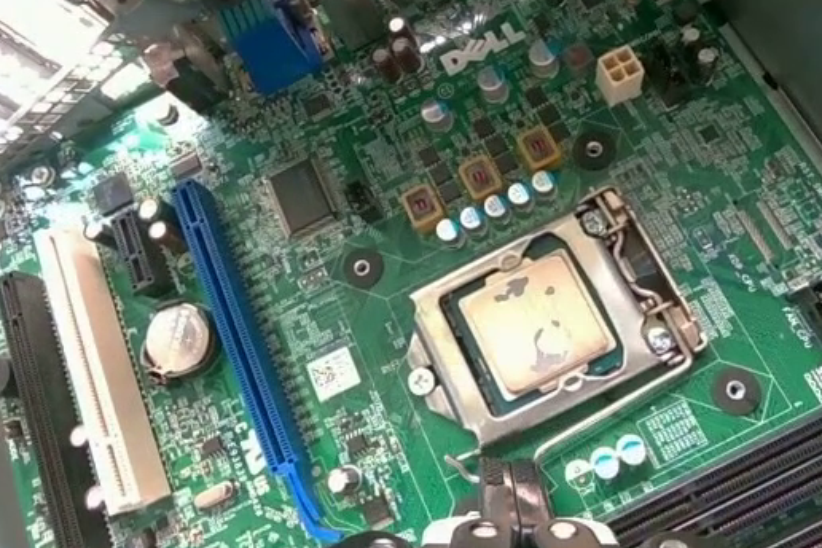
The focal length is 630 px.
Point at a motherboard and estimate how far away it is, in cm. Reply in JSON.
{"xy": [360, 284], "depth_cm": 18.3}
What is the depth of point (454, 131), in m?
0.190
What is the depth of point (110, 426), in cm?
16.8
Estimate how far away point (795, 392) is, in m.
0.159
